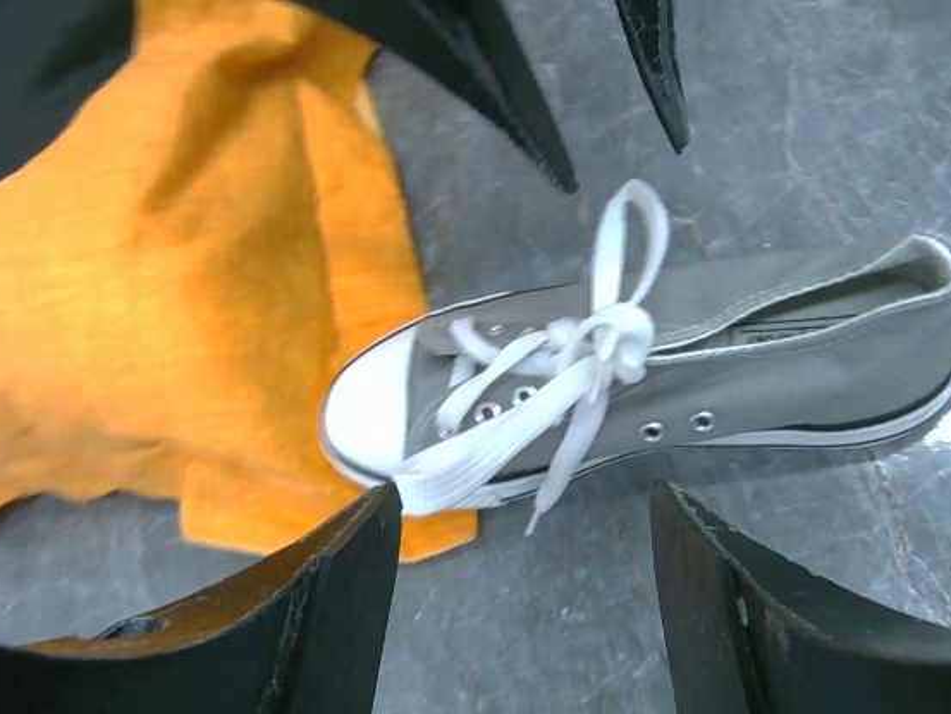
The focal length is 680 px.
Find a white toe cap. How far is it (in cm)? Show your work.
Pixel: (363, 422)
Opposite edges: (359, 482), (370, 348)
Apparent span = sqrt((370 - 359)^2 + (482 - 348)^2) = 134 px
Actual span: about 5.9 cm
Distance = focal length * actual span / apparent span = 680 * 5.9 / 134 = 29.9 cm
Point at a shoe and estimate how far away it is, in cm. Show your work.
Pixel: (735, 369)
Opposite edges: (607, 205), (669, 448)
Apparent span = sqrt((669 - 607)^2 + (448 - 205)^2) = 251 px
Actual span: about 8.3 cm
Distance = focal length * actual span / apparent span = 680 * 8.3 / 251 = 22.5 cm
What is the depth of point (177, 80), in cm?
29.6
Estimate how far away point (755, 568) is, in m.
0.098
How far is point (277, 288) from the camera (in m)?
0.305
